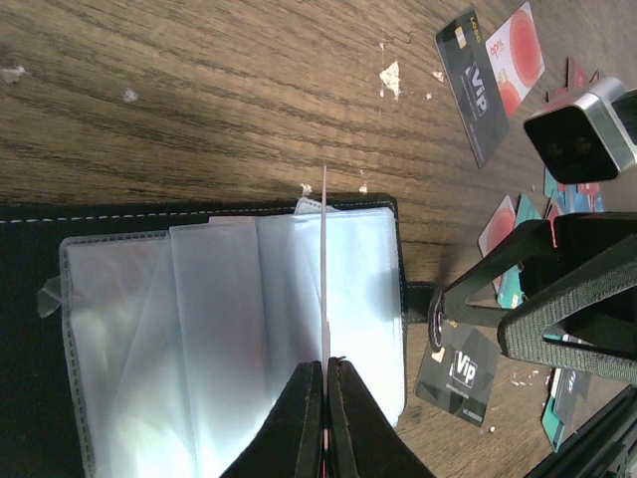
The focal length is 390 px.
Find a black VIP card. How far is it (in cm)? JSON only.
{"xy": [461, 39], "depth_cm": 22.8}
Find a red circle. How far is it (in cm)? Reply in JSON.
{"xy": [510, 95], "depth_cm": 27.1}
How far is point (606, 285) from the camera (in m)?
0.14
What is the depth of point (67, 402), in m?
0.10
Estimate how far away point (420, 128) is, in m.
0.20
